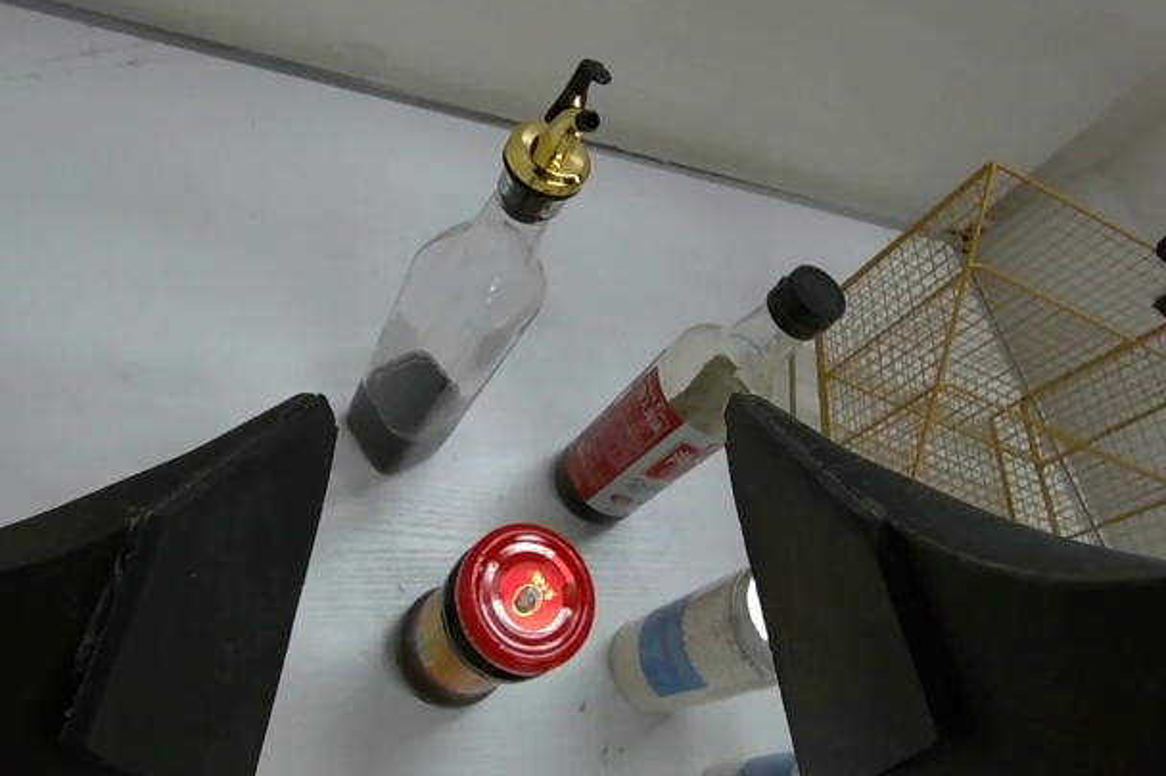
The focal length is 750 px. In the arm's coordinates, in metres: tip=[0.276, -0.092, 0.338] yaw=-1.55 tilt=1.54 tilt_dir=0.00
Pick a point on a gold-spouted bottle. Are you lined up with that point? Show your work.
Gold-spouted bottle: pixel (459, 307)
Where the gripper would land, going straight down: (303, 703)
Error right in the picture ≈ 0.020 m
Error up in the picture ≈ 0.140 m
Picture right, in the arm's axes = (cos(yaw), sin(yaw)) = (cos(-1.55), sin(-1.55)) = (0.021, -1.000)
Picture up, in the arm's axes = (-sin(yaw), cos(yaw)) = (1.000, 0.021)
Move = error right × picture right + error up × picture up = 0.020 × (0.021, -1.000) + 0.140 × (1.000, 0.021) = (0.140, -0.017) m
Goal = tip + move = (0.276, -0.092) + (0.140, -0.017) = (0.416, -0.109) m
Length of the move = √(0.140² + (-0.017)²) = 0.141 m
Lined up (within 0.02 m)? 0.141 ≥ 0.02, so no
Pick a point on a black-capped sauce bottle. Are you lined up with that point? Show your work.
Black-capped sauce bottle: pixel (679, 422)
Where the gripper would land, going straight down: (303, 703)
Error right in the picture ≈ 0.154 m
Error up in the picture ≈ 0.124 m
Picture right, in the arm's axes = (cos(yaw), sin(yaw)) = (cos(-1.55), sin(-1.55)) = (0.021, -1.000)
Picture up, in the arm's axes = (-sin(yaw), cos(yaw)) = (1.000, 0.021)
Move = error right × picture right + error up × picture up = 0.154 × (0.021, -1.000) + 0.124 × (1.000, 0.021) = (0.127, -0.151) m
Goal = tip + move = (0.276, -0.092) + (0.127, -0.151) = (0.403, -0.243) m
Length of the move = √(0.127² + (-0.151)²) = 0.197 m
Lined up (within 0.02 m)? 0.197 ≥ 0.02, so no
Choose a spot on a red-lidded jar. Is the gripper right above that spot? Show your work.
Red-lidded jar: pixel (505, 610)
Where the gripper would land, going straight down: (303, 703)
Error right in the picture ≈ 0.063 m
Error up in the picture ≈ 0.020 m
Picture right, in the arm's axes = (cos(yaw), sin(yaw)) = (cos(-1.55), sin(-1.55)) = (0.021, -1.000)
Picture up, in the arm's axes = (-sin(yaw), cos(yaw)) = (1.000, 0.021)
Move = error right × picture right + error up × picture up = 0.063 × (0.021, -1.000) + 0.020 × (1.000, 0.021) = (0.021, -0.063) m
Goal = tip + move = (0.276, -0.092) + (0.021, -0.063) = (0.297, -0.155) m
Length of the move = √(0.021² + (-0.063)²) = 0.066 m
Lined up (within 0.02 m)? 0.066 ≥ 0.02, so no
